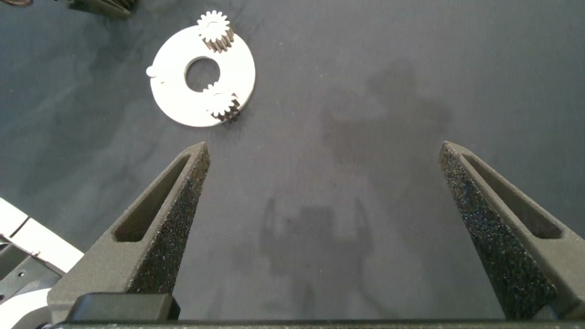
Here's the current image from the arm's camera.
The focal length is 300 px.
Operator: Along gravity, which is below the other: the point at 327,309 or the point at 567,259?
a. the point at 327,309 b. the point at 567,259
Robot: a.
